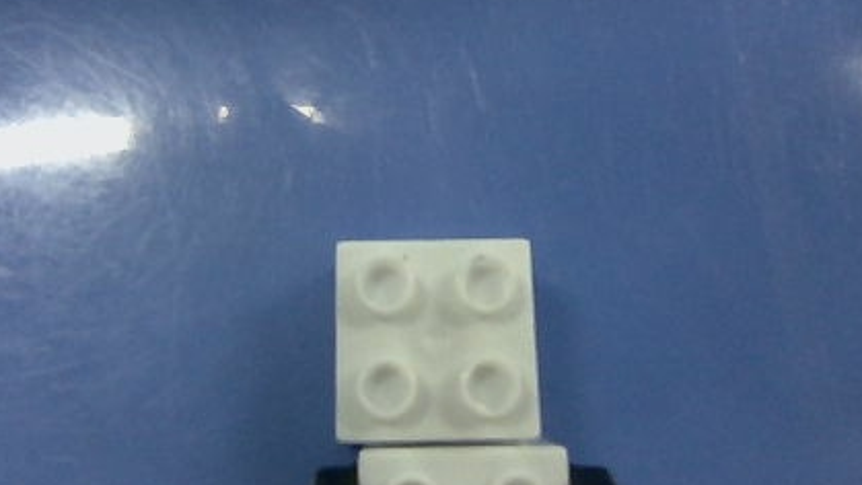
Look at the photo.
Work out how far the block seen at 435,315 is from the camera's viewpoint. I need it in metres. About 0.153 metres.
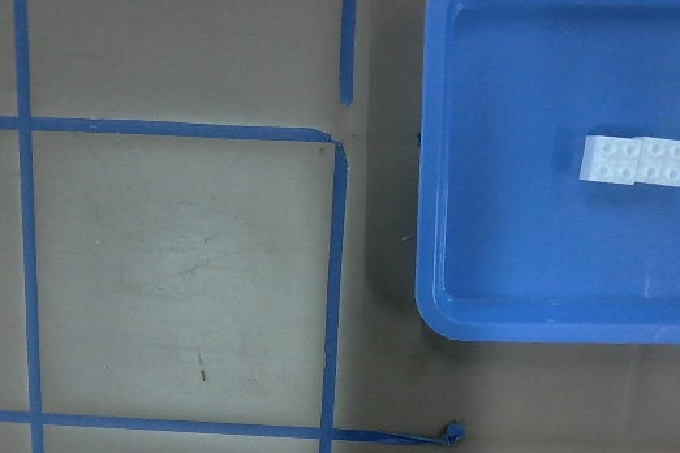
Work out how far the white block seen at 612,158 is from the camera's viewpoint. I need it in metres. About 0.427 metres.
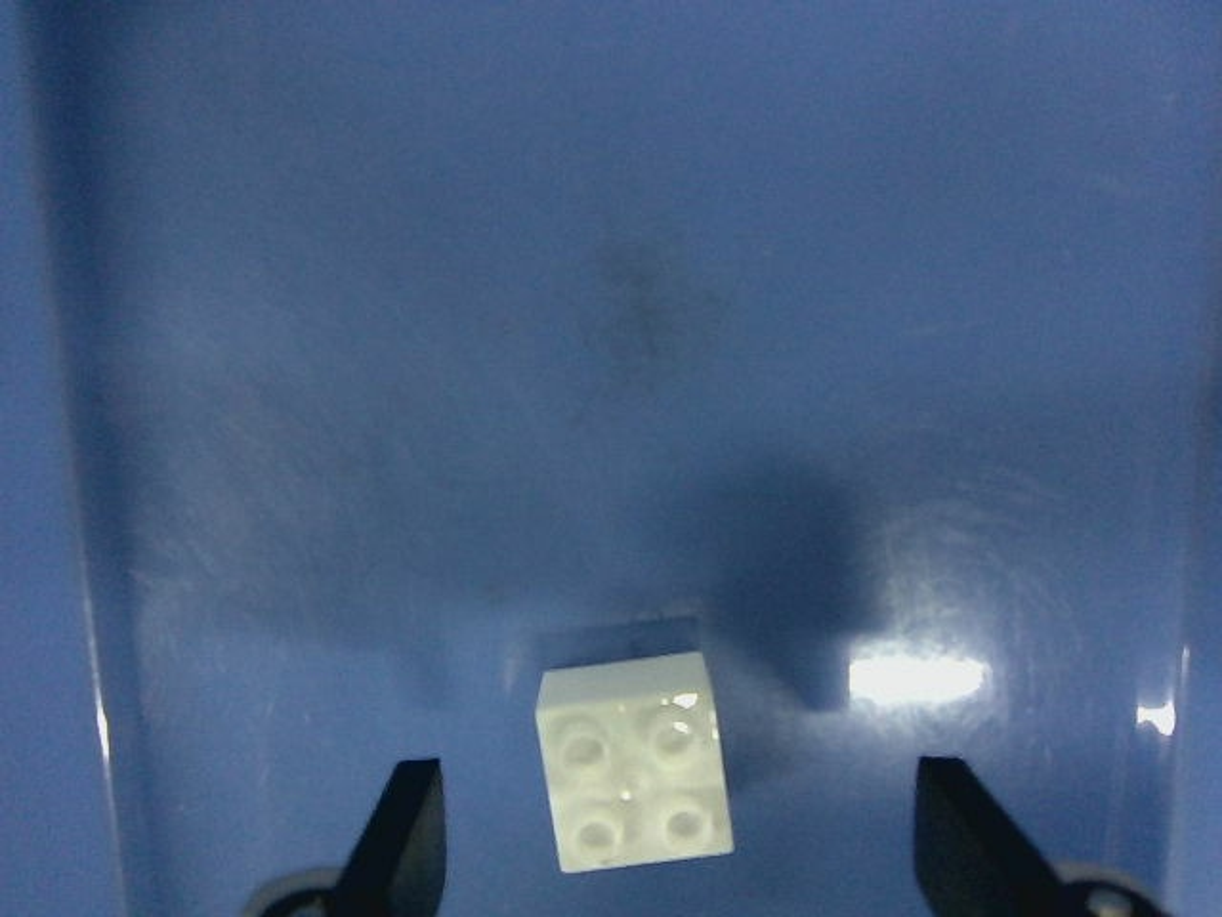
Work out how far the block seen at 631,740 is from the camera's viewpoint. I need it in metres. About 0.161 metres.
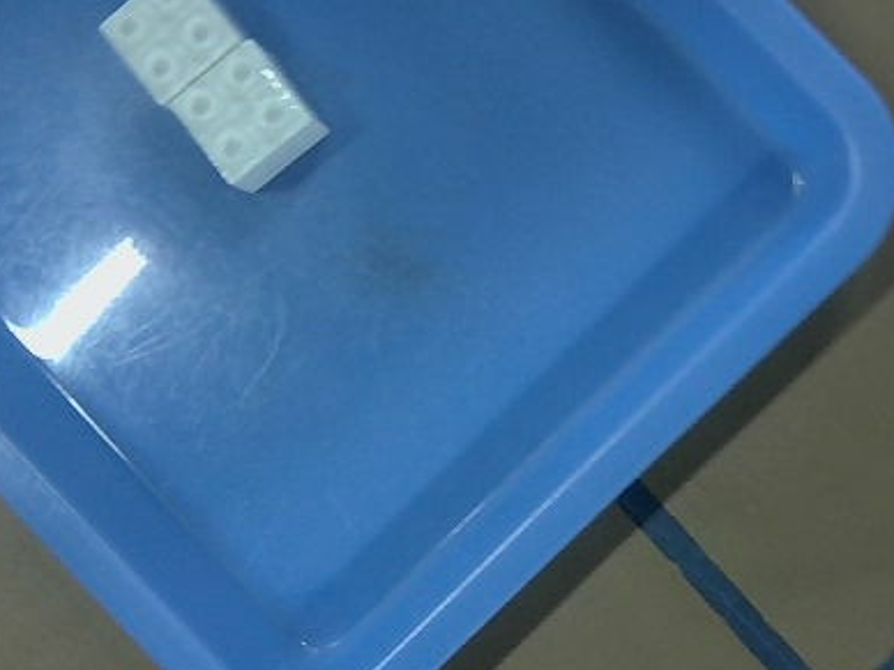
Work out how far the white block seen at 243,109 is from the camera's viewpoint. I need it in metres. About 0.326 metres.
